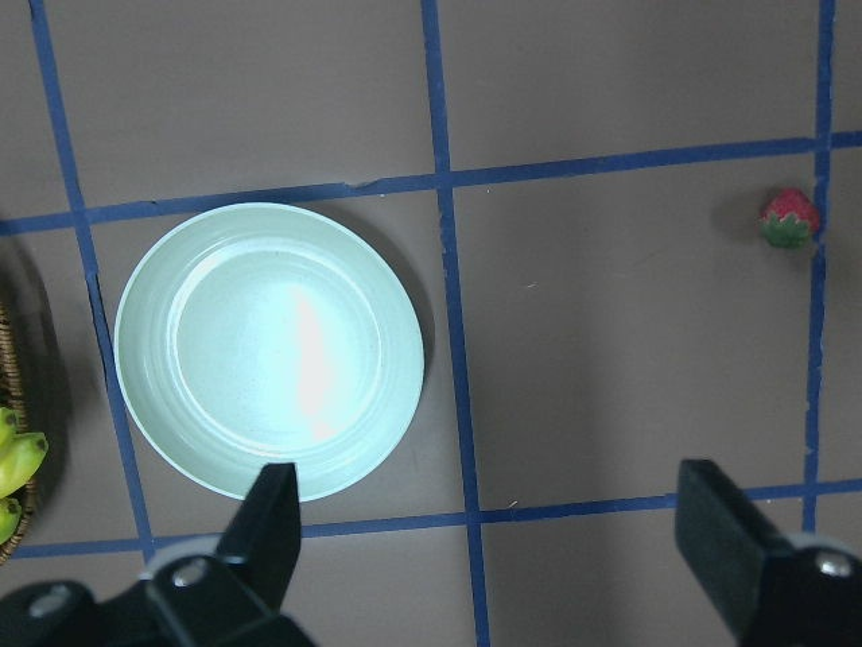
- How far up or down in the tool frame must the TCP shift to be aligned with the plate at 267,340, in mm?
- Down 28 mm.
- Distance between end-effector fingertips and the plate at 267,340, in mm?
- Approximately 292 mm.
